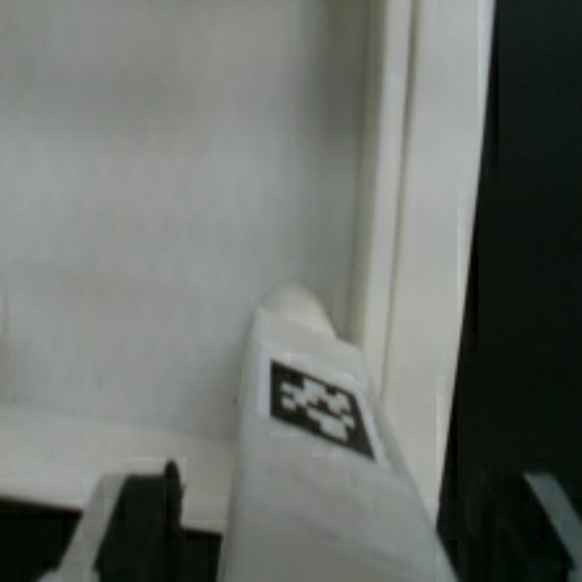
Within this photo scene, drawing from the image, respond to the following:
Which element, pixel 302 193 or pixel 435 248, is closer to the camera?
pixel 435 248

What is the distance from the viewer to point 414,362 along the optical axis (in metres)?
0.123

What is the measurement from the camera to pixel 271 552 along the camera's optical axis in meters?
0.061

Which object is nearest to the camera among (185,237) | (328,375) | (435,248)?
(328,375)

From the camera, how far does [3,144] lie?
0.445 feet

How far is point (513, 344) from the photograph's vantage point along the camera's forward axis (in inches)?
6.05

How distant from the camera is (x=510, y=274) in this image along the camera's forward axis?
0.494ft

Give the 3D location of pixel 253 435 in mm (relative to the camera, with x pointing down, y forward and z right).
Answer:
(15, 73, -7)

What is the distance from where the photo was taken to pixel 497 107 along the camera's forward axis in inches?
5.65

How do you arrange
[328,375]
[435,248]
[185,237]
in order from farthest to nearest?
[185,237] → [435,248] → [328,375]

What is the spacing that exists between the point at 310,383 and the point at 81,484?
7.7cm

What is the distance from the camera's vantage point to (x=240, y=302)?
145 millimetres

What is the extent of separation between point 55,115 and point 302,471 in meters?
0.115

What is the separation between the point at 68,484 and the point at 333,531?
95 mm

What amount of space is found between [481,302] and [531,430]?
3.6cm

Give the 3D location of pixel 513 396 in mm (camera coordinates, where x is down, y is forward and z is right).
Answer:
(23, 156, 82)

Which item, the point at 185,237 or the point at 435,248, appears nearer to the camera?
the point at 435,248

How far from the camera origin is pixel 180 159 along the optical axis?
0.456 ft

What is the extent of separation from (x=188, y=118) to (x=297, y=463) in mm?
90

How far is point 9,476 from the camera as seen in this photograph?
121 millimetres

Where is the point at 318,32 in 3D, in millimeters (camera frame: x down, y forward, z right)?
(-47, 137, 8)

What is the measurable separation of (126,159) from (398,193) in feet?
0.293

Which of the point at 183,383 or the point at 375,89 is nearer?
the point at 375,89
